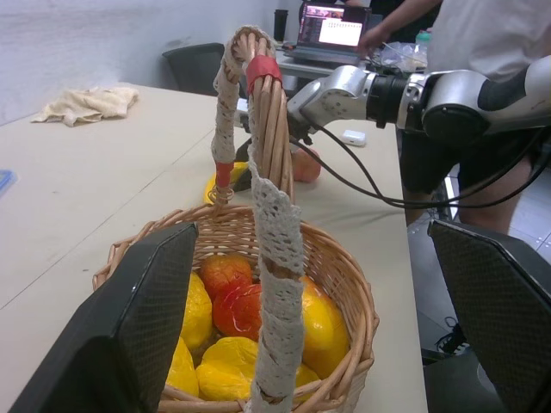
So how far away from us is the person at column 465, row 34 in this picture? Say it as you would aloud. eighty-two centimetres
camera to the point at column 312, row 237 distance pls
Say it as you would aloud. twenty-nine centimetres
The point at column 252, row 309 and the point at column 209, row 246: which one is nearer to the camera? the point at column 252, row 309
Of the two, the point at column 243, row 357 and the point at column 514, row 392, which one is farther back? the point at column 243, row 357
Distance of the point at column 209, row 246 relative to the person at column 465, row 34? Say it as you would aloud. eighty-seven centimetres
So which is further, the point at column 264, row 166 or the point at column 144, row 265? the point at column 264, row 166
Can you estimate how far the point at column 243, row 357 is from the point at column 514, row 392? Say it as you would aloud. nineteen centimetres
